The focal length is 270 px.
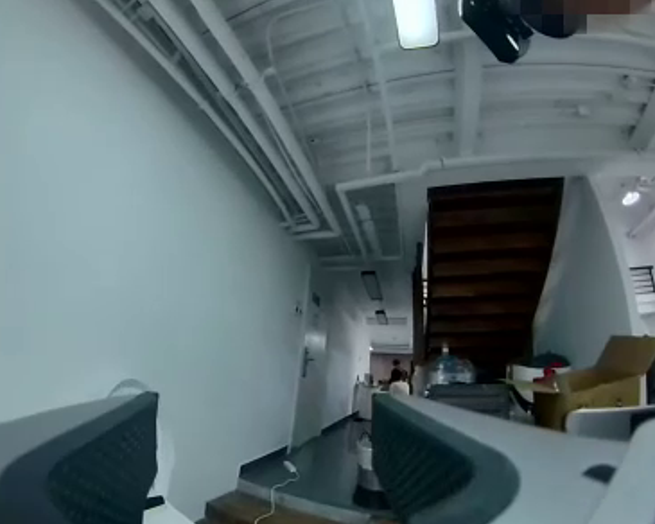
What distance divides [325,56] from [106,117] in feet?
4.174

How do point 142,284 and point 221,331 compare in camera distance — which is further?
point 221,331

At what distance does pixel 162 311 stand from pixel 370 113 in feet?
5.966

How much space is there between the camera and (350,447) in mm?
2796

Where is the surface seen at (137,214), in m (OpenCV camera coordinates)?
(-0.853, -0.227, 1.025)

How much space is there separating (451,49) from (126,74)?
1.779m

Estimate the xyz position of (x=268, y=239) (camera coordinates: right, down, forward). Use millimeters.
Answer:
(-502, -196, 2275)

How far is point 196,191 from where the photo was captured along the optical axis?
4.702 ft

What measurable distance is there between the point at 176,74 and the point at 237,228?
106.1 cm

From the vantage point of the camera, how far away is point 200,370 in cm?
135.4

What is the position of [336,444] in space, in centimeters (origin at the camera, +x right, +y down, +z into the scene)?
(18.6, 216.2, 290.3)

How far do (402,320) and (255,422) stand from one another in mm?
3724

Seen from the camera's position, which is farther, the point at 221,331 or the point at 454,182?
the point at 454,182

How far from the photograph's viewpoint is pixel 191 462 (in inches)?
46.30

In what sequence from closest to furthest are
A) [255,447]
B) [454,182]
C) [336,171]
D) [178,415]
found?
[178,415]
[255,447]
[454,182]
[336,171]

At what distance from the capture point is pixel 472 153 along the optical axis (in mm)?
1868

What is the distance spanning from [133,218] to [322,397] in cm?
322.4

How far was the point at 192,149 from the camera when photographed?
1.414 meters

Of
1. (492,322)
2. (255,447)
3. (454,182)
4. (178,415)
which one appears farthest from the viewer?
(492,322)

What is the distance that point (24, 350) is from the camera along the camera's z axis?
509mm

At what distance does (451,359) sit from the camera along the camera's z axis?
243.9 centimetres

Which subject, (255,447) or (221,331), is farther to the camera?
(255,447)

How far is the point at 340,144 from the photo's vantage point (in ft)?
6.796
